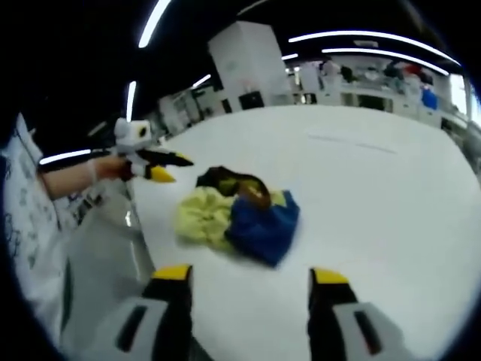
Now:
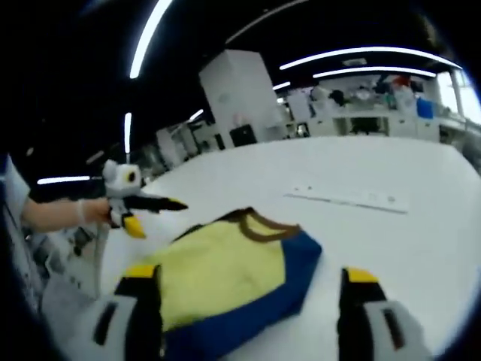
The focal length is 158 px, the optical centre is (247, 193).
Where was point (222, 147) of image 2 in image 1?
[229, 111]
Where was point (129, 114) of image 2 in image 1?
[134, 83]
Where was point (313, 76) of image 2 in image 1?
[322, 51]
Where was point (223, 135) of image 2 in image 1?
[231, 100]
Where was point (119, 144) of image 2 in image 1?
[120, 113]
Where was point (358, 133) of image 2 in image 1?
[361, 107]
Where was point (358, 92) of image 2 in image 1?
[367, 72]
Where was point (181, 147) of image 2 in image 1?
[183, 114]
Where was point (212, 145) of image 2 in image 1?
[216, 111]
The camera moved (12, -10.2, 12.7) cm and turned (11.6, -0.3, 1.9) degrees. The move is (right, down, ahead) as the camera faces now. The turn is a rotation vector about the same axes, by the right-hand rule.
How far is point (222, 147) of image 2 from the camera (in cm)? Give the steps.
Match in image 1: (229, 111)
Lens distortion: too large to triangulate
Depth by eye ≈ 349.2 cm
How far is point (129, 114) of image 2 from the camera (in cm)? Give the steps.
Match in image 1: (134, 83)
Lens distortion: too large to triangulate
Depth by eye ≈ 314.5 cm
